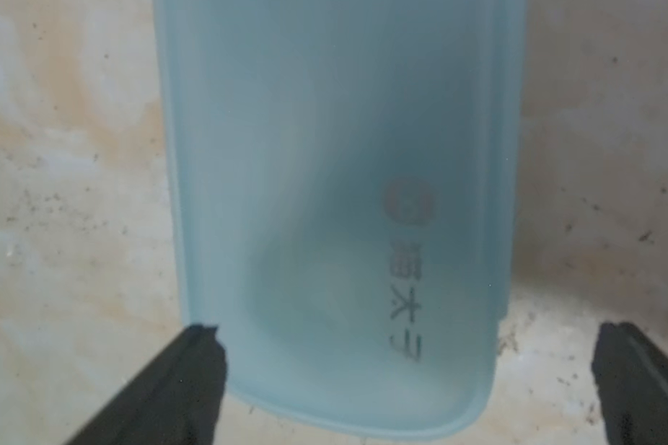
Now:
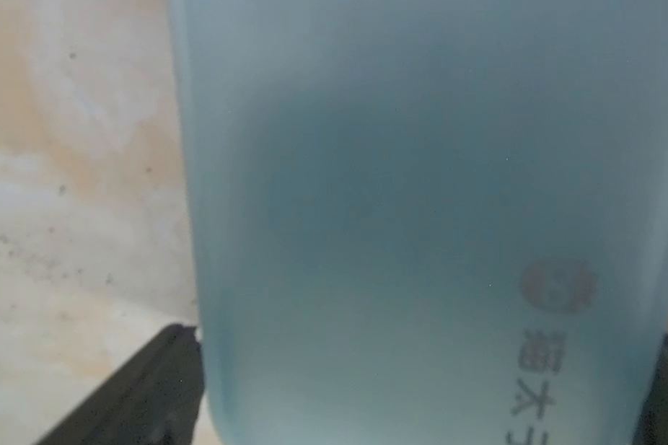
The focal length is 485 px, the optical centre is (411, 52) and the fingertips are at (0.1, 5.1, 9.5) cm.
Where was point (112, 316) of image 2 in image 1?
[126, 263]
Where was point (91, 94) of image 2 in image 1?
[116, 83]
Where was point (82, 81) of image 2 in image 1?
[111, 74]
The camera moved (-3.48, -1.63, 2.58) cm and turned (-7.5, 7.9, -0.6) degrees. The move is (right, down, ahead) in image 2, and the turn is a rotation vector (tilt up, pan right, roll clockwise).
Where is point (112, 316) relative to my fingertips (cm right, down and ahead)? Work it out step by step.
Match in image 1: (126, 263)
Lens distortion: small
With the camera's turn undone = (126, 263) rotated by (7.5, -7.9, 0.6) degrees = (43, 204)
Shift in y = 204 - 316 = -112 px
Pixels from centre = 204 - 52 = 152 px
Depth = (focal length × move down - pixels from centre × move ahead) / shift = (485 × (-1.63) - 152 × 2.58) / (-112) = (-790.55 - 392.16) / (-112) = -1182.71 / (-112) = 10.6 cm
Right of the camera ≈ -6.6 cm
Down from the camera ≈ 5.4 cm
Offset = (right, down, depth) - fingertips = (-6.6, 5.4, 10.6) - (0.1, 5.1, 9.5) = (-6.7, 0.3, 1.1) cm
Between the fingers? no
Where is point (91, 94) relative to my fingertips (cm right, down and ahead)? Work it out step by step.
Match in image 1: (116, 83)
Lens distortion: small
With the camera's turn undone = (116, 83) rotated by (7.5, -7.9, 0.6) degrees = (15, 15)
Shift in y = 15 - 94 = -79 px
Pixels from centre = 15 - 52 = -37 px
Depth = (focal length × move down - pixels from centre × move ahead) / shift = (485 × (-1.63) - (-37) × 2.58) / (-79) = (-790.55 - (-95.46)) / (-79) = -695.09 / (-79) = 8.8 cm
Right of the camera = (x - centre x) × depth / focal length = (91 - 411) × 8.8 / 485 = -5.8 cm
Down from the camera = (y - centre y) × depth / focal length = (94 - 52) × 8.8 / 485 = 0.8 cm
Offset = (right, down, depth) - fingertips = (-5.8, 0.8, 8.8) - (0.1, 5.1, 9.5) = (-5.9, -4.3, -0.7) cm
Between the fingers? no
